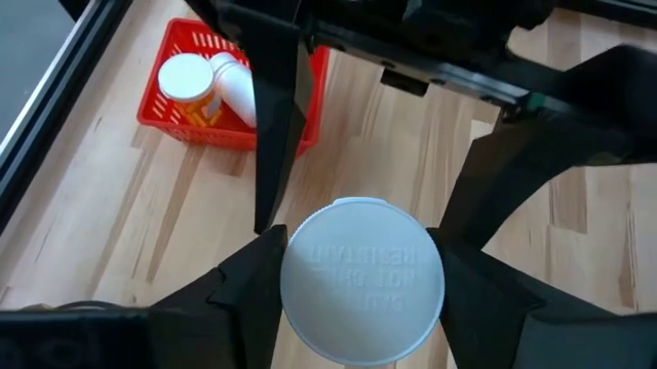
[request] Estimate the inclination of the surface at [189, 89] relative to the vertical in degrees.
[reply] 86 deg
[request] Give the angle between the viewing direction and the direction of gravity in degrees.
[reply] 19 deg
